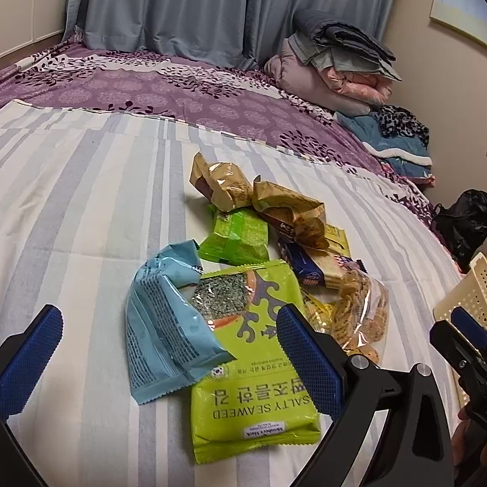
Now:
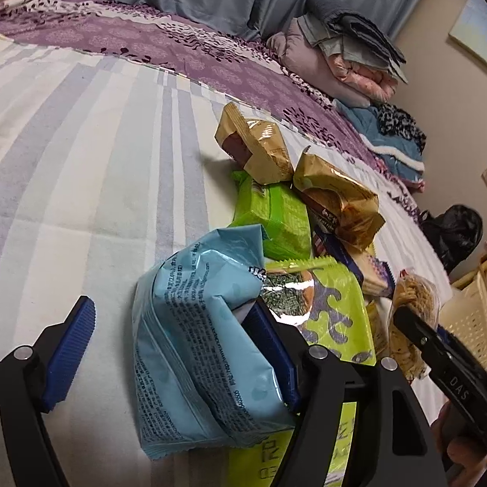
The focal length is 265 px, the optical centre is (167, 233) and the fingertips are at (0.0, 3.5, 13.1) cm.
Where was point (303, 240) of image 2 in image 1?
[260, 249]
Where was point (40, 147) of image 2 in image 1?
[65, 202]
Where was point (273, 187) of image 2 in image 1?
[236, 212]
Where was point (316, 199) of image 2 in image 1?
[274, 216]
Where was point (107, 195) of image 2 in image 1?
[113, 232]
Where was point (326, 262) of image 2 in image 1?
[274, 264]
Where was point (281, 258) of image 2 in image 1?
[239, 264]
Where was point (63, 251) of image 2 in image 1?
[84, 270]
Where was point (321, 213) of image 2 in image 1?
[280, 227]
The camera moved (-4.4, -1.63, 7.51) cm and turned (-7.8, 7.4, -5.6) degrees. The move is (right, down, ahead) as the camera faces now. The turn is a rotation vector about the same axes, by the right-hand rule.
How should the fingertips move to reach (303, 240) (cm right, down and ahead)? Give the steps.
Same point in image 1: (260, 249)
Lens distortion: too large to triangulate
Depth ≈ 17.7 cm
Right of the camera ≈ 10.1 cm
Down from the camera ≈ 0.6 cm
Offset = (right, down, depth) - fingertips = (10.1, 0.6, 17.7) - (0.0, 3.5, 13.1) = (10.1, -2.9, 4.6) cm
Between the fingers? no
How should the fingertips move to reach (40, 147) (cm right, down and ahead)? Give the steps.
Same point in image 1: (65, 202)
Lens distortion: too large to triangulate
Depth ≈ 17.9 cm
Right of the camera ≈ -9.8 cm
Down from the camera ≈ -6.6 cm
Offset = (right, down, depth) - fingertips = (-9.8, -6.6, 17.9) - (0.0, 3.5, 13.1) = (-9.8, -10.1, 4.8) cm
Between the fingers? no
